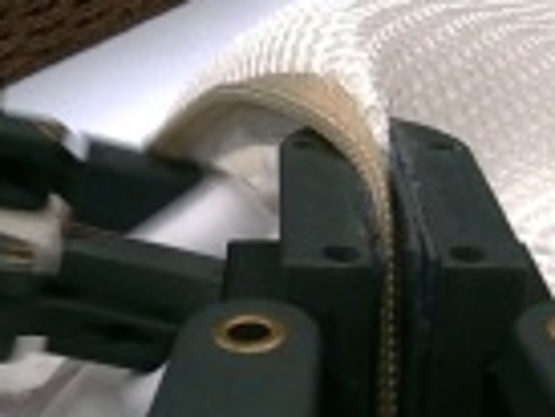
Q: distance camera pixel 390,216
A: From where the picture was taken, pixel 390,216 is about 3.6 in away.
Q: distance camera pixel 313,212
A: From where the picture was taken, pixel 313,212 is about 3.5 in away.
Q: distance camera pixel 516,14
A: From where the picture was taken, pixel 516,14 is about 8.2 in away.
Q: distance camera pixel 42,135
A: From where the picture was taken, pixel 42,135 is about 7.4 in away.
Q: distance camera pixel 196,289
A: From where the picture was taken, pixel 196,289 is about 6.4 in away.
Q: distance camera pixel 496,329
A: From where the picture was taken, pixel 496,329 is about 3.1 in away.
